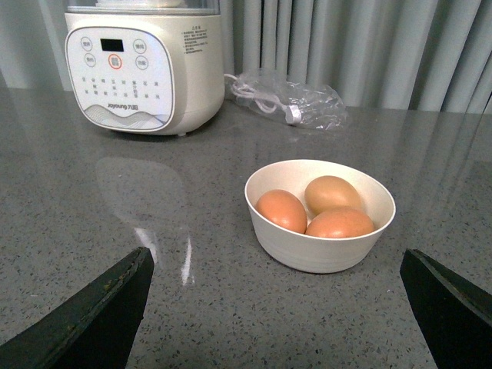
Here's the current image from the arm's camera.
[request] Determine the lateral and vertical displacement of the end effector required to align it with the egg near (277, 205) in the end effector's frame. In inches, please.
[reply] Go 0.6in to the right and 2.5in down.
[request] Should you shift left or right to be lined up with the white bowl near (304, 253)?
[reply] Confirmed: right.
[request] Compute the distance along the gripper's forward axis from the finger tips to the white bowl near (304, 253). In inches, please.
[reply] 3.5in in the pointing direction.
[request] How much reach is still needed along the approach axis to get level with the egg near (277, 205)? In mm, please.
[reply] About 128mm, forward only.
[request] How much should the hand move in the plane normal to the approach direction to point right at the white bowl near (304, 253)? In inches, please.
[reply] It's 1.3in to the right and 3.1in down.
